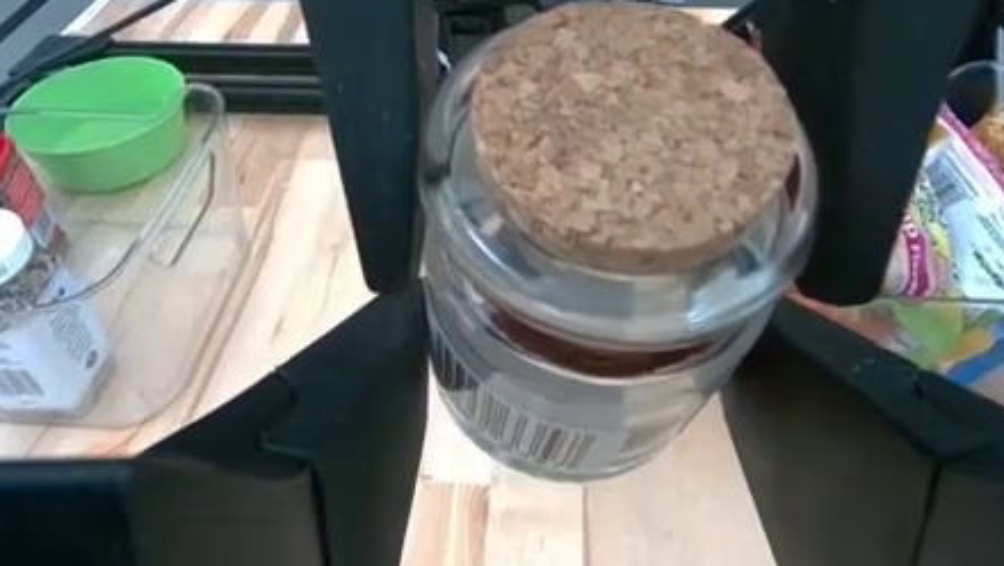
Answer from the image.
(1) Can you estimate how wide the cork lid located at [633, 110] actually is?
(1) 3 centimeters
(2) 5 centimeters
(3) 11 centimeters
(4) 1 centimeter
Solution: (1) 3 centimeters
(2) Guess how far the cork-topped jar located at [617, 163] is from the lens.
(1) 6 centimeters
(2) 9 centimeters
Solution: (1) 6 centimeters
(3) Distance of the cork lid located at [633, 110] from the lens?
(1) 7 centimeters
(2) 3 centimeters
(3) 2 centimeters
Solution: (1) 7 centimeters
